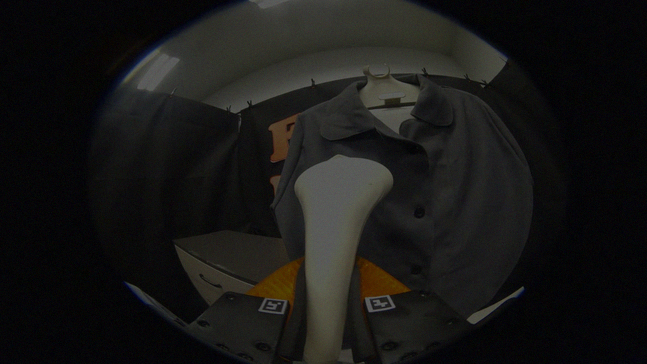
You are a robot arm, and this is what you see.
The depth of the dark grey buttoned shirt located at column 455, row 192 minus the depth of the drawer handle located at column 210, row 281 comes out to -16 cm.
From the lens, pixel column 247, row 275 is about 29 cm away.
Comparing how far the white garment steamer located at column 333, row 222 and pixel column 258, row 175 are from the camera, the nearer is the white garment steamer located at column 333, row 222.
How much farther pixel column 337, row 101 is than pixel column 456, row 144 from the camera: 9 cm.
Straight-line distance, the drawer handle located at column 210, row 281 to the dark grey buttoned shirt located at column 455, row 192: 65 cm.
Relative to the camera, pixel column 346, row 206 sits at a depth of 12 cm.
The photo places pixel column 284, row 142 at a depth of 101 cm.
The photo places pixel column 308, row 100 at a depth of 98 cm.
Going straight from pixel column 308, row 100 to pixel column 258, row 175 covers 70 cm.
